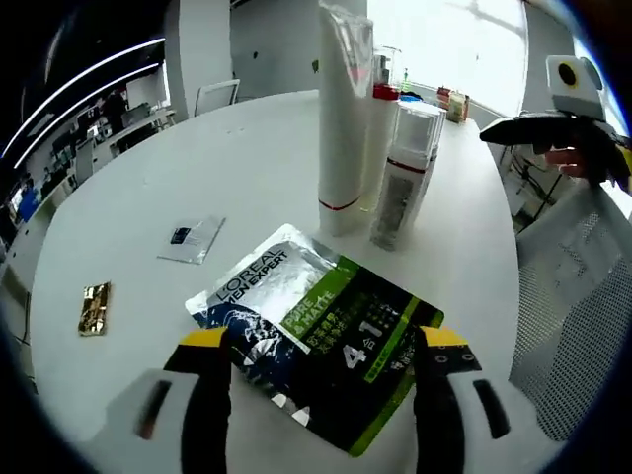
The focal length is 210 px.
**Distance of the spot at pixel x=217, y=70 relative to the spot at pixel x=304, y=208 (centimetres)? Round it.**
295

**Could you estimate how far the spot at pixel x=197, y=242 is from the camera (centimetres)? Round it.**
18

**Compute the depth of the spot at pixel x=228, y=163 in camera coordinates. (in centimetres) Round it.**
31

